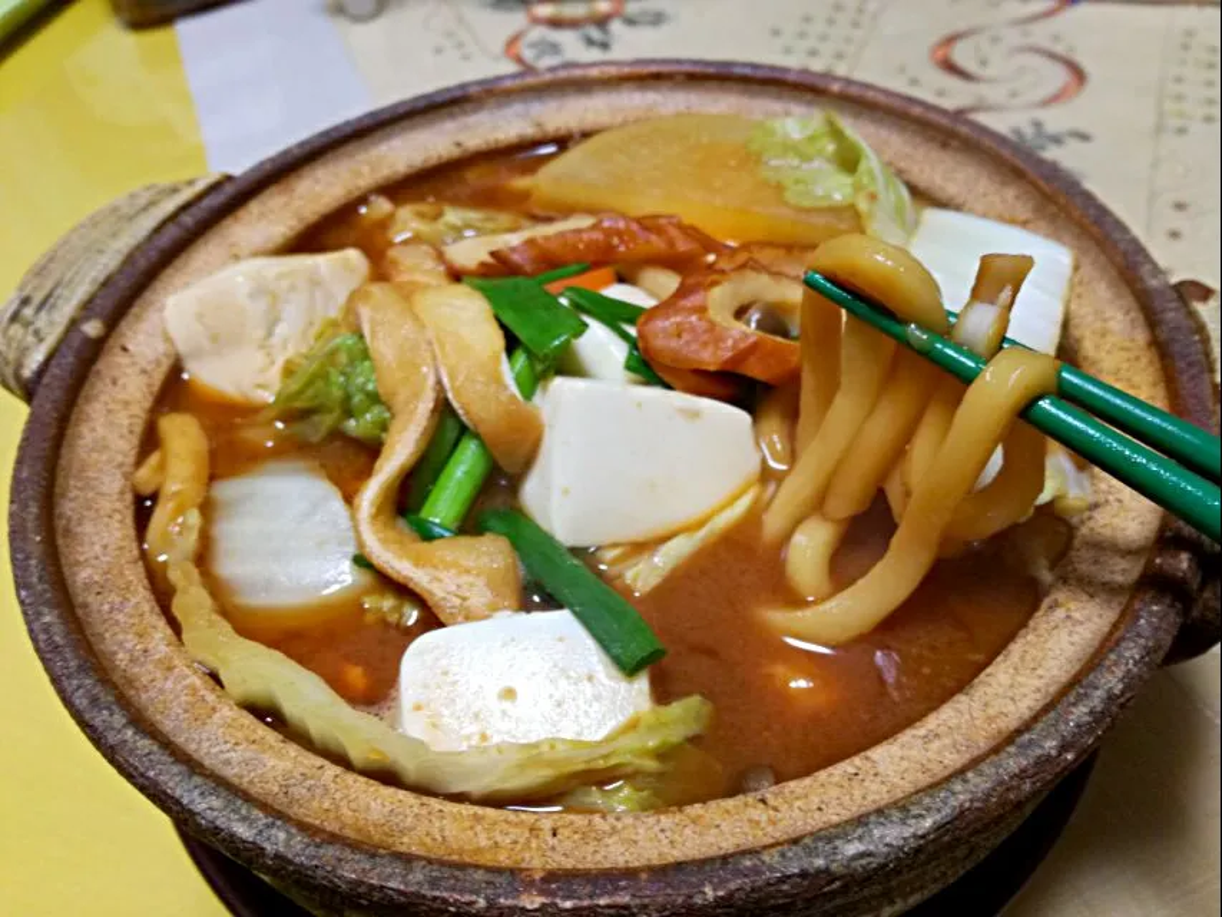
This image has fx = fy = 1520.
depth reading for the white tofu block near (513, 682) (cm): 26
the green onion piece near (579, 591) camera depth (cm): 28
the spot at (731, 586) z-depth (cm): 29
